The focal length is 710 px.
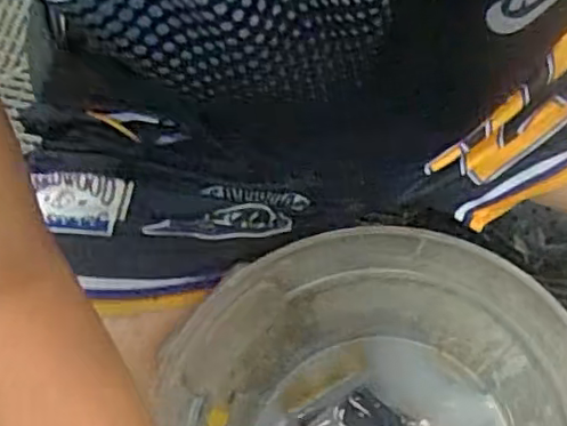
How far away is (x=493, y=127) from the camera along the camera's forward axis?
1.671 ft

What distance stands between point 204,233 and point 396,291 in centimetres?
16.1

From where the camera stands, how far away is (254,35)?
0.289 m

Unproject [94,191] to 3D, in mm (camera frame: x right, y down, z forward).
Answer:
(-121, -11, 505)

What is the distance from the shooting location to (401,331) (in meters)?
0.663

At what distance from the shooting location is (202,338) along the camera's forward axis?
500 mm

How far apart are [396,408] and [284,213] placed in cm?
27.0

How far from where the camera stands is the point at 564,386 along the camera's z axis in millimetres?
491

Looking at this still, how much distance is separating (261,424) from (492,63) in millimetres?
409

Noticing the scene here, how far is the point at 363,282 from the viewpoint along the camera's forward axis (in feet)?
1.838

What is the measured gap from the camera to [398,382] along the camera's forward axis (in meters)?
0.694

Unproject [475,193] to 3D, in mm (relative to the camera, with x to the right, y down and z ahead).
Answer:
(157, -16, 568)

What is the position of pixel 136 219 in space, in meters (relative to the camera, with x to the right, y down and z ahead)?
(-0.095, 0.007, 0.504)

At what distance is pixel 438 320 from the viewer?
1.986 feet

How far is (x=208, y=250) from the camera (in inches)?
20.46
